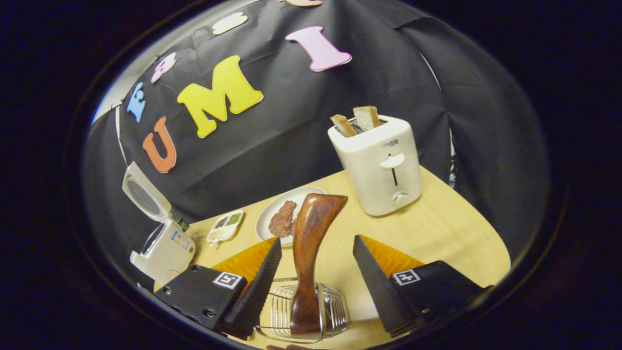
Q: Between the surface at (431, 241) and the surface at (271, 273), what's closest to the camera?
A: the surface at (271, 273)
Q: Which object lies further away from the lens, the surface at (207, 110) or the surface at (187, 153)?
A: the surface at (187, 153)
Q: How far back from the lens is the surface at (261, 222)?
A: about 37.5 cm
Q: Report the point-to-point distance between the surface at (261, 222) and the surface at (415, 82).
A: about 81.0 cm
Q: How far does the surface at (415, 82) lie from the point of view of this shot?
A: about 42.5 cm
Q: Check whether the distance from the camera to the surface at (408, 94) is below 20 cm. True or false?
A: false
